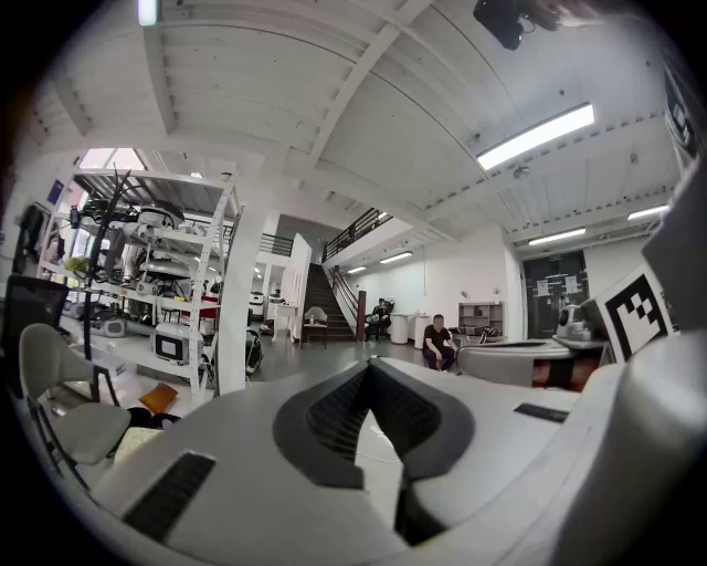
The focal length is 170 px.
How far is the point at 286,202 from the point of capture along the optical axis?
607.5 centimetres

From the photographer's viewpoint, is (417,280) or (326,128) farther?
(417,280)

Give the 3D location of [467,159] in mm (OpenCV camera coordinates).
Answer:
(1161, -1316, 1417)

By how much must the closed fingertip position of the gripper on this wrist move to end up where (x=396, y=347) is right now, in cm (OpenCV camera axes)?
(67.8, 136.5, 311.8)

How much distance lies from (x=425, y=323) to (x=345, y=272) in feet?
10.825

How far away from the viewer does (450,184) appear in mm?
1853

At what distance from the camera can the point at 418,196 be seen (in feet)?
7.267

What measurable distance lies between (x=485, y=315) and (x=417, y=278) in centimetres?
183.2

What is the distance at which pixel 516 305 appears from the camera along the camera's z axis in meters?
2.462

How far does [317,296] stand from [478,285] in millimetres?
4037

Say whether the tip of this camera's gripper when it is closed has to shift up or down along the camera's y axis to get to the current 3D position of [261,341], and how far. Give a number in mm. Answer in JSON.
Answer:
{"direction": "down", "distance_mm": 1056}

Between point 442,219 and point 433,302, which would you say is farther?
point 433,302

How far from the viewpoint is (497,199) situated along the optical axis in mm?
1909

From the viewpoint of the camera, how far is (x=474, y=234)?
2.830 metres

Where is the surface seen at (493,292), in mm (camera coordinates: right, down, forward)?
(2213, 233, 2390)

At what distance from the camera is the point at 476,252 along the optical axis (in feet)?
9.026

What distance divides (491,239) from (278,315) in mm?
4164

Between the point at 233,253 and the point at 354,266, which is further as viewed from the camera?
the point at 354,266

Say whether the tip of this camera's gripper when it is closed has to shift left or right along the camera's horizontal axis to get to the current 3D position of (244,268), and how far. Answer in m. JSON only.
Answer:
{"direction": "left", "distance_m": 0.978}

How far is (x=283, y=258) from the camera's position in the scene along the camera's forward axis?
19.935 feet

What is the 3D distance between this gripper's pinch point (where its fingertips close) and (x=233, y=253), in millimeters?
1497

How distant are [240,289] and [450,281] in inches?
134.91

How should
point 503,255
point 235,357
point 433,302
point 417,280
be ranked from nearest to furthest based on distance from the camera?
point 235,357 < point 503,255 < point 433,302 < point 417,280

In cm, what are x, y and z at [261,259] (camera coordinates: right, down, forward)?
(-381.3, -73.5, 566.2)

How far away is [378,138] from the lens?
1.372 meters

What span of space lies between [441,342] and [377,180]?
262.9 cm

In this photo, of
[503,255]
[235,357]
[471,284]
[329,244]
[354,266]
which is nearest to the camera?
[235,357]
